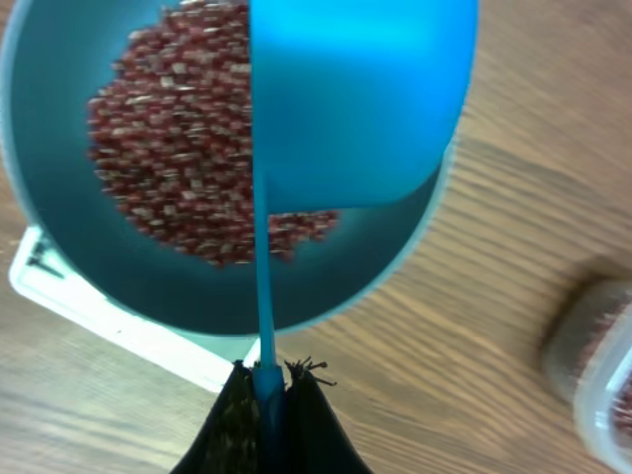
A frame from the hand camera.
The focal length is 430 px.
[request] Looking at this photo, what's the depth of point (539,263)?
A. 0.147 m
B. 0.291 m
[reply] B
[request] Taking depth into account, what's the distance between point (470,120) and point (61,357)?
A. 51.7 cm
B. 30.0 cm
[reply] B
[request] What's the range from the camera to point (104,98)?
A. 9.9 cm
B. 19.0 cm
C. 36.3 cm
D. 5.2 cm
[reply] B
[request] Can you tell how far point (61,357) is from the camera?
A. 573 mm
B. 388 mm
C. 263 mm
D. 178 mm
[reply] C
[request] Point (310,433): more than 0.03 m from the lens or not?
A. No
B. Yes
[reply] B
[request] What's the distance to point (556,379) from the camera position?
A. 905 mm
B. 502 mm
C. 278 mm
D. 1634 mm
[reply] C
